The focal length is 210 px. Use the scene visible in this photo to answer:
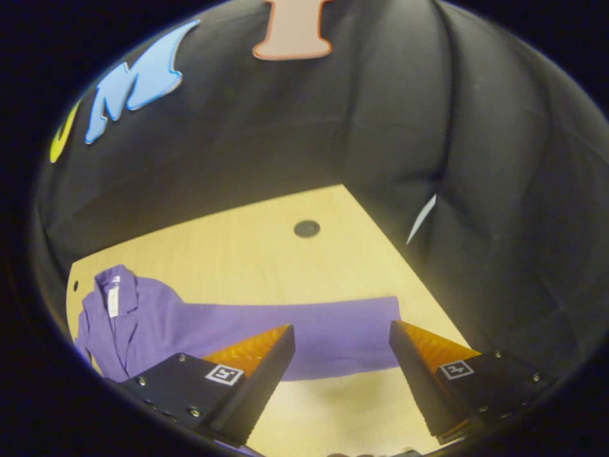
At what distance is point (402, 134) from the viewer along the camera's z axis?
44.1cm

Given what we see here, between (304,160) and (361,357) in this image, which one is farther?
(304,160)

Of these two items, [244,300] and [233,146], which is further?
[233,146]

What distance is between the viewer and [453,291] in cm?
45.3

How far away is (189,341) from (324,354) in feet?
0.658

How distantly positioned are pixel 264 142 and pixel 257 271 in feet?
1.129

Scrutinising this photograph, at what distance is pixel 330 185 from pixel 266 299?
1.302 ft

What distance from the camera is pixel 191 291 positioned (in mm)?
309

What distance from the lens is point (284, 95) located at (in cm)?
37.6

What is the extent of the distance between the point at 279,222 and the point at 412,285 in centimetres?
28.7

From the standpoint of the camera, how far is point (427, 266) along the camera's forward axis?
0.549 m

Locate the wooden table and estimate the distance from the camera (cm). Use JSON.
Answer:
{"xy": [247, 254], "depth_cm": 36.3}

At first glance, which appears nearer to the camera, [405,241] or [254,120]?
[254,120]

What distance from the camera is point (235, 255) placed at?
364mm

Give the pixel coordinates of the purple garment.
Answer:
[139, 320]

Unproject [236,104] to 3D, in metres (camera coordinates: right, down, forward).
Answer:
(-0.165, -0.312, 0.361)

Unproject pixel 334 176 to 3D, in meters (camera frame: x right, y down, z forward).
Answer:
(0.086, -0.177, 0.582)

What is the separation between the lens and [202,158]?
1.426 feet

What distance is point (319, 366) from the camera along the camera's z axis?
7.47 inches
